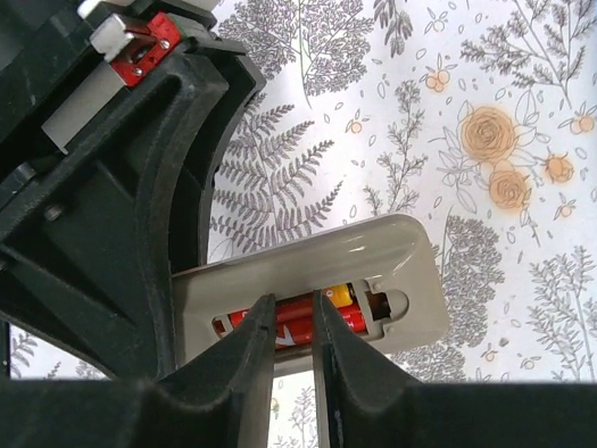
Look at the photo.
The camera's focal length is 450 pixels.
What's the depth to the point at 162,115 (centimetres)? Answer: Close to 11.5 centimetres.
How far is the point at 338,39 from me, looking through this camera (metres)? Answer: 0.320 metres.
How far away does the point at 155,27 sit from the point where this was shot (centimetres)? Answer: I'd estimate 11.1 centimetres.
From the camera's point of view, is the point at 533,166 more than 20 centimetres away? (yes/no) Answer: yes
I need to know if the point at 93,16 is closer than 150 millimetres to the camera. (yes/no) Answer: yes
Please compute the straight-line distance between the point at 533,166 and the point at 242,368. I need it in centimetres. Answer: Straight line: 29.7 centimetres.
